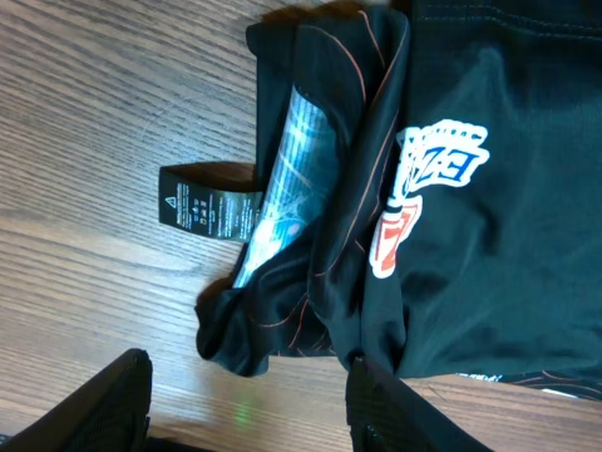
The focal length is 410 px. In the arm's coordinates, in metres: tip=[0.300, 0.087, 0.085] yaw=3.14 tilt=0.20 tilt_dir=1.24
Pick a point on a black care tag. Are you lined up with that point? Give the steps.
Black care tag: at (216, 214)
Going straight down, the gripper lands at: (265, 181)
Offset right in the picture ~ -0.021 m
Offset up in the picture ~ -0.019 m
Picture right, in the arm's axes = (cos(yaw), sin(yaw)) = (cos(3.14), sin(3.14)) = (-1.000, 0.002)
Picture up, in the arm's axes = (-sin(yaw), cos(yaw)) = (-0.002, -1.000)
Move = offset right * picture right + offset up * picture up = -0.021 * (-1.000, 0.002) + (-0.019) * (-0.002, -1.000) = (0.021, 0.019) m
Target = tip + move = (0.300, 0.087) + (0.021, 0.019) = (0.321, 0.106) m
Distance to move = sqrt(0.021**2 + 0.019**2) = 0.028 m
Lined up (within 0.02 m)? 0.028 >= 0.02, so no
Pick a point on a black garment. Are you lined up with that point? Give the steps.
Black garment: at (514, 294)
Going straight down, the gripper lands at: (265, 181)
Offset right in the picture ~ 0.113 m
Offset up in the picture ~ -0.048 m
Picture right, in the arm's axes = (cos(yaw), sin(yaw)) = (cos(3.14), sin(3.14)) = (-1.000, 0.002)
Picture up, in the arm's axes = (-sin(yaw), cos(yaw)) = (-0.002, -1.000)
Move = offset right * picture right + offset up * picture up = 0.113 * (-1.000, 0.002) + (-0.048) * (-0.002, -1.000) = (-0.113, 0.048) m
Target = tip + move = (0.300, 0.087) + (-0.113, 0.048) = (0.187, 0.135) m
Distance to move = sqrt((-0.113)**2 + 0.048**2) = 0.123 m
Lined up (within 0.02 m)? 0.123 >= 0.02, so no
